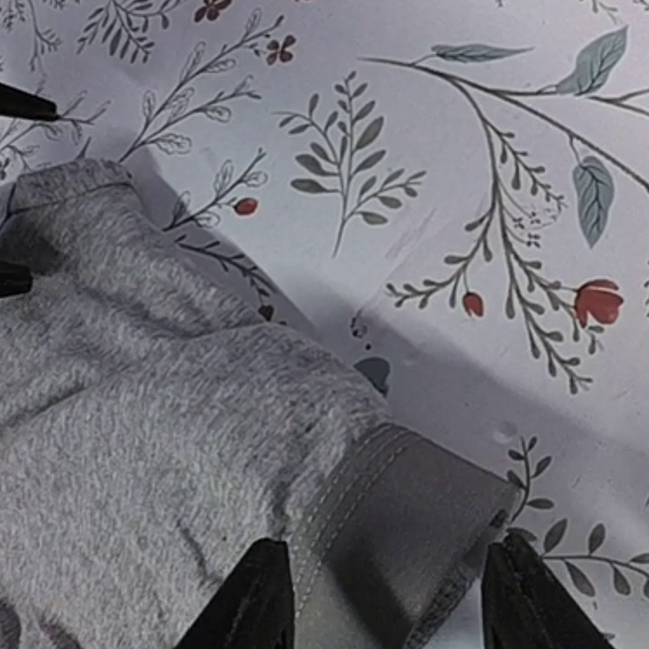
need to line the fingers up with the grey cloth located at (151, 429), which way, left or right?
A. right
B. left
B
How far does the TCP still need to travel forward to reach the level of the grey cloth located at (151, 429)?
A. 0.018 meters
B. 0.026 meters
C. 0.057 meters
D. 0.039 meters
D
